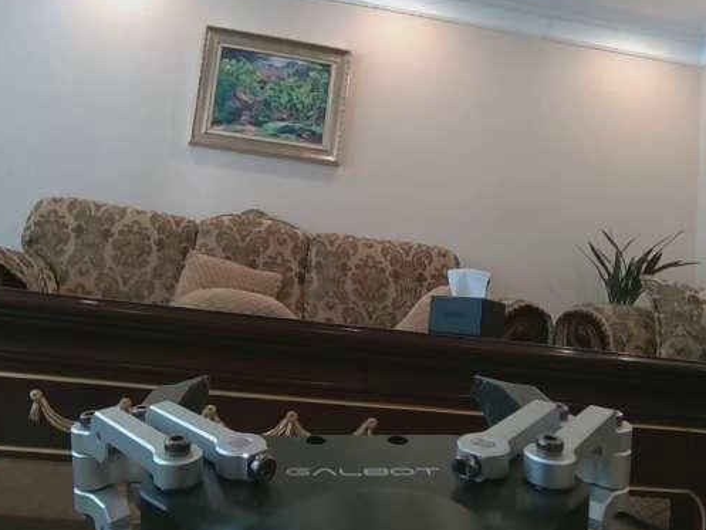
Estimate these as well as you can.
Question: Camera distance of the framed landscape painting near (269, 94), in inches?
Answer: Estimated at 116.7 inches.

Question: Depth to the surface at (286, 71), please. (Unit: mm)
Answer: Roughly 2989 millimeters from the viewpoint.

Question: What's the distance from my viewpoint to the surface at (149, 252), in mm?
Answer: Its depth is about 2465 millimeters.

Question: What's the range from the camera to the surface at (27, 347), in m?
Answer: About 0.672 meters.

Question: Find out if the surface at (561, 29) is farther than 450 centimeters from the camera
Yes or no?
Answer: no

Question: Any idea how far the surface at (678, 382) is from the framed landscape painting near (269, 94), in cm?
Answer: About 255.6 centimeters, straight-line.

